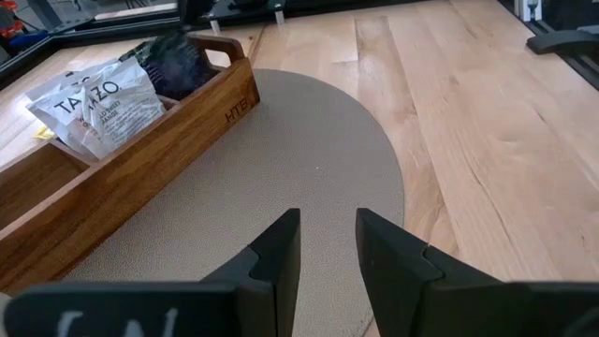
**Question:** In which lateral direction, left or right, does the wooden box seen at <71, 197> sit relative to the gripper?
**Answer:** left

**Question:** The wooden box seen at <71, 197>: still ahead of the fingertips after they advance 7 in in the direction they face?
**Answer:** no

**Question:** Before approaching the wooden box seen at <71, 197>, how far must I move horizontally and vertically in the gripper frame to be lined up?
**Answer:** left 6.2 in; down 1.0 in

